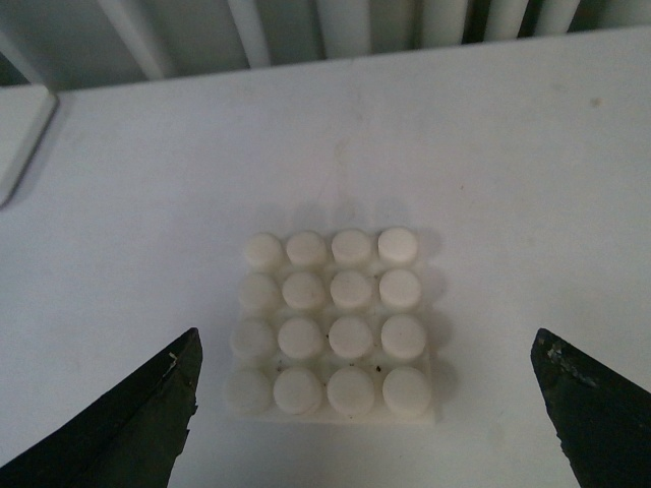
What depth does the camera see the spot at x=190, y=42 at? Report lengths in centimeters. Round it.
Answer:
I'd say 45 cm.
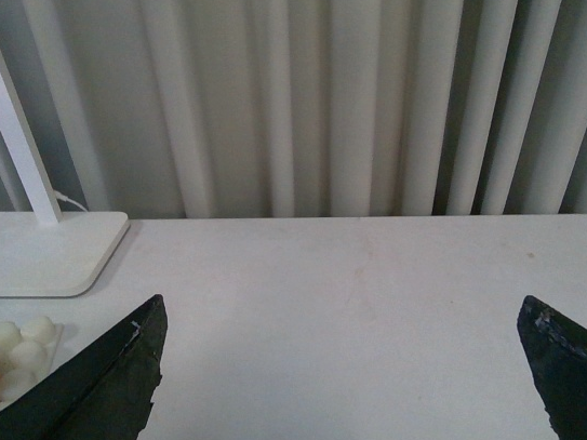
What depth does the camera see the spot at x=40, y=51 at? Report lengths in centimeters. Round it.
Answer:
I'd say 52 cm.
